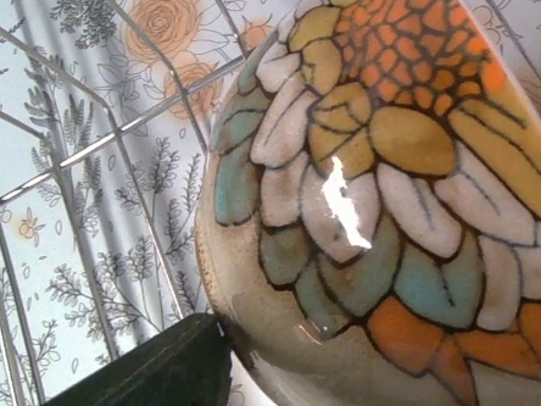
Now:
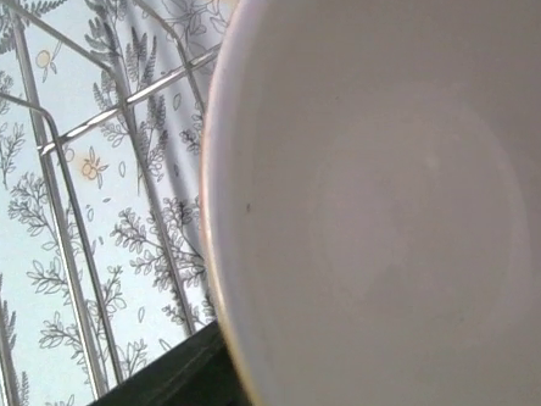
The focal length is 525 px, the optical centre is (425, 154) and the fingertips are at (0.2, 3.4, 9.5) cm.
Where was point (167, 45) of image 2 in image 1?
[102, 111]
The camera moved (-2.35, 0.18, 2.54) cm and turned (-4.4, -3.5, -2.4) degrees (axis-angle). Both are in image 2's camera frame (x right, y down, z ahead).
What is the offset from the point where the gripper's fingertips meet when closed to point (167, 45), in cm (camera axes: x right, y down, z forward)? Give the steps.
In image 1: (102, 111)
Lens distortion: small
Without the rotation = (102, 111) rotated by (4.4, 3.5, 2.4) degrees = (145, 60)
Shift in x = 145 - 167 = -22 px
Pixels from centre = 145 - 425 = -280 px
Depth = (focal length · move right - pixels from centre · move ahead) / shift = (525 · (-2.35) - (-280) · 2.54) / (-22) = (-1233.75 - (-711.2)) / (-22) = -522.55 / (-22) = 23.8 cm
Right of the camera = (x - centre x) · depth / focal length = (167 - 425) · 23.8 / 525 = -11.7 cm
Down from the camera = (y - centre y) · depth / focal length = (45 - 154) · 23.8 / 525 = -4.9 cm
Offset = (right, down, depth) - fingertips = (-11.7, -4.9, 23.8) - (0.2, 3.4, 9.5) = (-11.9, -8.3, 14.3) cm
Is that point where the fingertips would close? no
